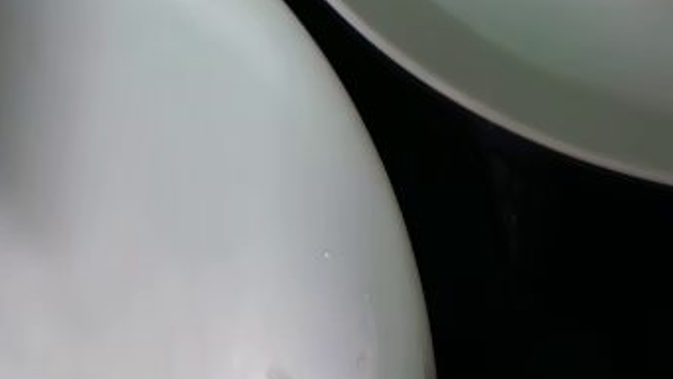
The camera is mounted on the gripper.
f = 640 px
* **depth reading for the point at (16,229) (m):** 0.131
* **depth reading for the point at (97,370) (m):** 0.125
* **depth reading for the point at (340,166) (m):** 0.102
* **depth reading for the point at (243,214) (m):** 0.111
